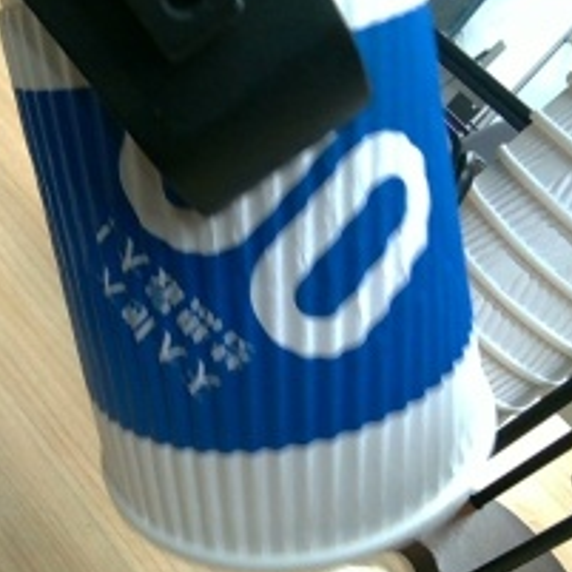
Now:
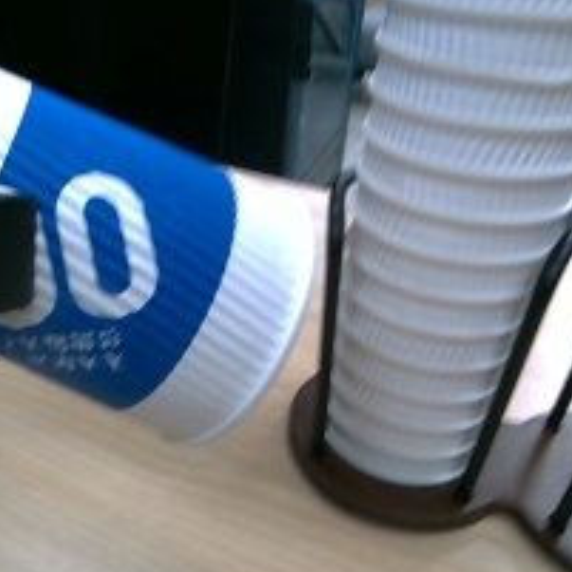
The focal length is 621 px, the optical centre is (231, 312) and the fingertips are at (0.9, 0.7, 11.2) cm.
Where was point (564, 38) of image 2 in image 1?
out of view
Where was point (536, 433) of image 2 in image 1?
[462, 501]
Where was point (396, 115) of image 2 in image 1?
out of view
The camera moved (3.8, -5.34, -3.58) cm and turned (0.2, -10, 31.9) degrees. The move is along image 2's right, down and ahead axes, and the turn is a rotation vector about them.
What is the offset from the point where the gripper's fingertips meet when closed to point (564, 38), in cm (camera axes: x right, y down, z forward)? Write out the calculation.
In image 1: out of view, so can't triangulate
Depth: about 17.2 cm
Right of the camera = (x - centre x) * depth / focal length = (564 - 231) * 17.2 / 621 = 9.2 cm
Down from the camera = (y - centre y) * depth / focal length = (38 - 312) * 17.2 / 621 = -7.6 cm
Offset = (right, down, depth) - fingertips = (9.2, -7.6, 17.2) - (0.9, 0.7, 11.2) = (8.3, -8.3, 6.0) cm
If I closed now, would that point be between the fingertips? no
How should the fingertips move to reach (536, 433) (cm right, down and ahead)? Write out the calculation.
In image 1: (462, 501)
Lens distortion: small
Corrected for the turn = (462, 501) rotated by (-0.2, 10, -31.9) degrees = (666, 325)
Shift in x = 666 - 536 = 130 px
Pixels from centre = 666 - 231 = 435 px
Depth = (focal length * move right - pixels from centre * move ahead) / shift = (621 * 3.8 - 435 * (-3.58)) / 130 = (2359.8 - (-1557.3)) / 130 = 3917.1 / 130 = 30.1 cm
Right of the camera = (x - centre x) * depth / focal length = (536 - 231) * 30.1 / 621 = 14.8 cm
Down from the camera = (y - centre y) * depth / focal length = (433 - 312) * 30.1 / 621 = 5.9 cm
Offset = (right, down, depth) - fingertips = (14.8, 5.9, 30.1) - (0.9, 0.7, 11.2) = (13.9, 5.2, 18.9) cm
If I closed now, would that point be between the fingertips? no
